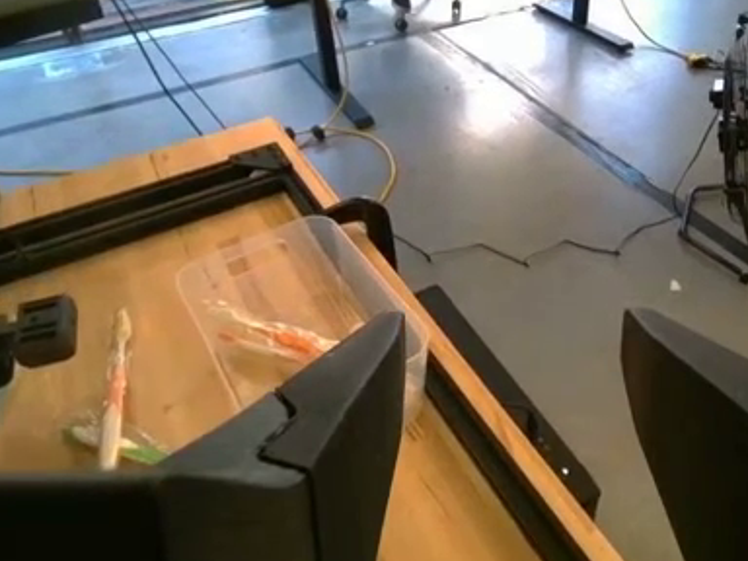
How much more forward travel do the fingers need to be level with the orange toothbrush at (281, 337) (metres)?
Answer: 0.356 m
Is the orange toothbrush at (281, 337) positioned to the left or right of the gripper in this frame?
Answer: left
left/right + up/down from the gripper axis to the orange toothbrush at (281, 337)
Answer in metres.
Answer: left by 0.162 m and down by 0.215 m
